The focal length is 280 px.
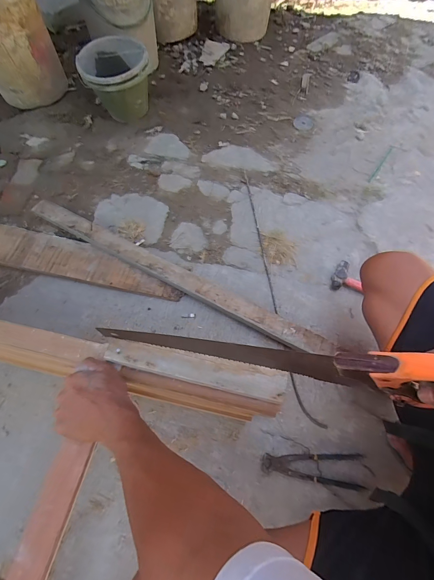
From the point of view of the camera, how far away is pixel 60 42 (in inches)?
49.85

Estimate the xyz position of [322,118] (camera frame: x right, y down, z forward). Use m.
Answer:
(0.425, -0.688, 1.141)

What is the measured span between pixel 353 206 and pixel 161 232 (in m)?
0.635

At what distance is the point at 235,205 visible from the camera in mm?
928

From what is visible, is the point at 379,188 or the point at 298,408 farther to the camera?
the point at 379,188

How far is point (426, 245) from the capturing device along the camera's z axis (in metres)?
0.888

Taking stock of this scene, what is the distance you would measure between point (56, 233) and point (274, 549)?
2.983ft

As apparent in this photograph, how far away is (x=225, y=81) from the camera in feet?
3.900

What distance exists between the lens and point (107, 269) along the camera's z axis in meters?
0.800

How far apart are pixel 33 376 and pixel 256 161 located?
3.142 ft

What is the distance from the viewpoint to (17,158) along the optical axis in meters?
0.954

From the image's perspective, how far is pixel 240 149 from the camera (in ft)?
3.476

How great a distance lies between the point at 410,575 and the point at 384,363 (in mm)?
234

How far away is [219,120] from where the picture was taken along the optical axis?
112.0cm

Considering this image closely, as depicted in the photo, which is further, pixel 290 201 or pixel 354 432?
pixel 290 201

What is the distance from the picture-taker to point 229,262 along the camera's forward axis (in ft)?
2.772

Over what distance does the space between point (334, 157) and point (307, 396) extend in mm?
866

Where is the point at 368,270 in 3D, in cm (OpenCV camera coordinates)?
(31.2, -4.0, 58.5)

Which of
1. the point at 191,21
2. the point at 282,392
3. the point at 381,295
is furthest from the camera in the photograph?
the point at 191,21

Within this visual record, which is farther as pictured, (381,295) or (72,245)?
(72,245)

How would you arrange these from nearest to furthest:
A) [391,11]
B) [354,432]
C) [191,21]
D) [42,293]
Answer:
[354,432] < [42,293] < [191,21] < [391,11]

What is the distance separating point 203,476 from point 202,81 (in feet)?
4.531

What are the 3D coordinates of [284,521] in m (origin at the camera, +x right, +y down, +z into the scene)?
(0.138, 0.471, 0.579)
